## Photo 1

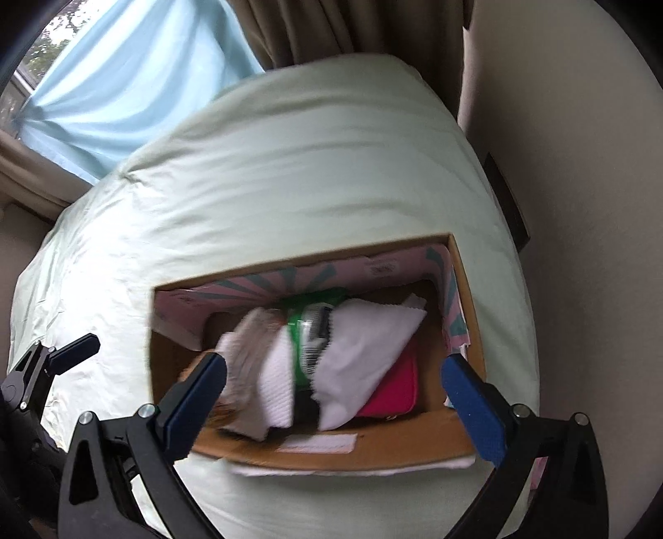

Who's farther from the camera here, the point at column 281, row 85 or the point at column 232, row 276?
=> For the point at column 281, row 85 versus the point at column 232, row 276, the deeper object is the point at column 281, row 85.
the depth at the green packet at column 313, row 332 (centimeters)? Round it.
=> The range from the camera to the green packet at column 313, row 332 is 21 cm.
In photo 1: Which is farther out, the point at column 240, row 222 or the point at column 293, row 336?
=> From the camera's viewpoint, the farther of the point at column 240, row 222 and the point at column 293, row 336 is the point at column 240, row 222.
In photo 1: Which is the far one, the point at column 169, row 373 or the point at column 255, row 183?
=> Between the point at column 169, row 373 and the point at column 255, row 183, the more distant from the lens is the point at column 255, row 183.
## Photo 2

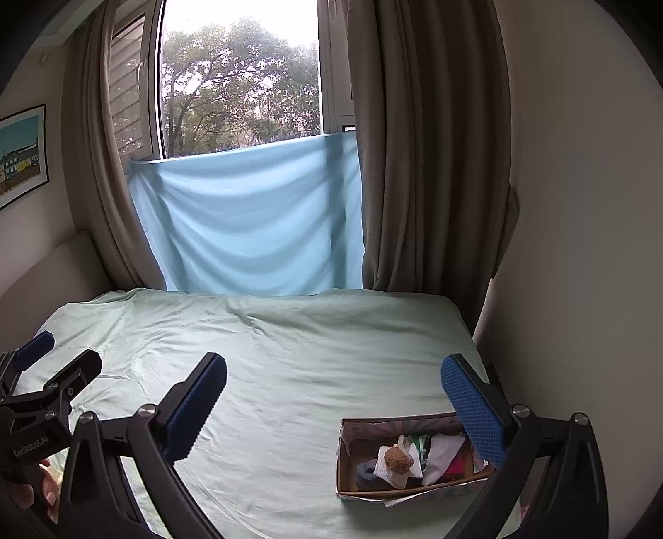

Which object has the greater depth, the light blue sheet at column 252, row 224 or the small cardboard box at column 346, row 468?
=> Between the light blue sheet at column 252, row 224 and the small cardboard box at column 346, row 468, the more distant from the lens is the light blue sheet.
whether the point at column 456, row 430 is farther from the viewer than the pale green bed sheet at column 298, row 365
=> No
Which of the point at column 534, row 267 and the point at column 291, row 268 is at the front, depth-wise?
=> Checking the point at column 534, row 267 against the point at column 291, row 268, the one with less depth is the point at column 534, row 267.
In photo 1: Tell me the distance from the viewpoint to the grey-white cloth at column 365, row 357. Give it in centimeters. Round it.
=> Along the camera's viewing axis, the grey-white cloth at column 365, row 357 is 19 cm out.
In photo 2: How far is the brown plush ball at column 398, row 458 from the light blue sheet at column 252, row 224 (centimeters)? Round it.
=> The real-world distance between the brown plush ball at column 398, row 458 and the light blue sheet at column 252, row 224 is approximately 94 cm.
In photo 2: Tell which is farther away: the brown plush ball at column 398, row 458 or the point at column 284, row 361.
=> Of the brown plush ball at column 398, row 458 and the point at column 284, row 361, the more distant from the viewpoint is the point at column 284, row 361.
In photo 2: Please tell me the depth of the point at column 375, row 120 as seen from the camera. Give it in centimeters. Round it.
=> The point at column 375, row 120 is at a depth of 63 cm.
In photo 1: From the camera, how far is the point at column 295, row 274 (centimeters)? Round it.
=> The distance from the camera to the point at column 295, row 274 comes out to 20 cm.
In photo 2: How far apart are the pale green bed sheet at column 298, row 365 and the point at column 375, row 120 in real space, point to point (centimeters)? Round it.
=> The straight-line distance between the pale green bed sheet at column 298, row 365 and the point at column 375, row 120 is 73 cm.
